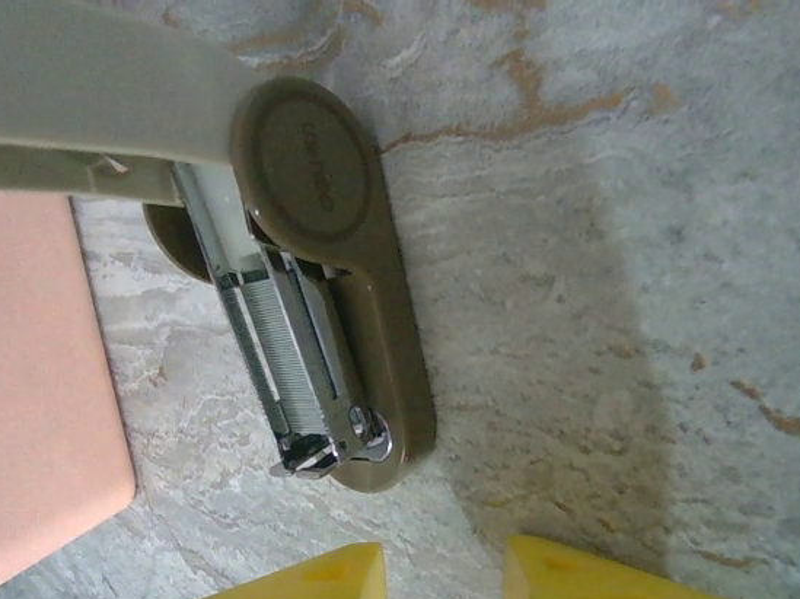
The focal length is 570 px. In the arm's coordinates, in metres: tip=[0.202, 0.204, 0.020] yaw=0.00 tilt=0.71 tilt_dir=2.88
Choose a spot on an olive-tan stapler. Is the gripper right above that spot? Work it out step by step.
Olive-tan stapler: at (381, 328)
Spot straight below the gripper: (474, 543)
Offset right in the image ≈ -0.012 m
Offset up in the image ≈ 0.038 m
Image right, in the arm's axes = (cos(yaw), sin(yaw)) = (cos(0.00), sin(0.00)) = (1.000, 0.000)
Image up, in the arm's axes = (-sin(yaw), cos(yaw)) = (0.000, 1.000)
Move = offset right * image right + offset up * image up = -0.012 * (1.000, 0.000) + 0.038 * (0.000, 1.000) = (-0.012, 0.038) m
New position = tip + move = (0.202, 0.204) + (-0.012, 0.038) = (0.190, 0.242) m
Distance to move = sqrt((-0.012)^2 + 0.038^2) = 0.040 m
Lined up (within 0.02 m)? 0.040 >= 0.02, so no
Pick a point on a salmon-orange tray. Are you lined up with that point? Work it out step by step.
Salmon-orange tray: at (37, 365)
Spot straight below the gripper: (474, 543)
Offset right in the image ≈ -0.132 m
Offset up in the image ≈ 0.015 m
Image right, in the arm's axes = (cos(yaw), sin(yaw)) = (cos(0.00), sin(0.00)) = (1.000, 0.000)
Image up, in the arm's axes = (-sin(yaw), cos(yaw)) = (0.000, 1.000)
Move = offset right * image right + offset up * image up = -0.132 * (1.000, 0.000) + 0.015 * (0.000, 1.000) = (-0.132, 0.015) m
New position = tip + move = (0.202, 0.204) + (-0.132, 0.015) = (0.070, 0.219) m
Distance to move = sqrt((-0.132)^2 + 0.015^2) = 0.133 m
Lined up (within 0.02 m)? 0.133 >= 0.02, so no
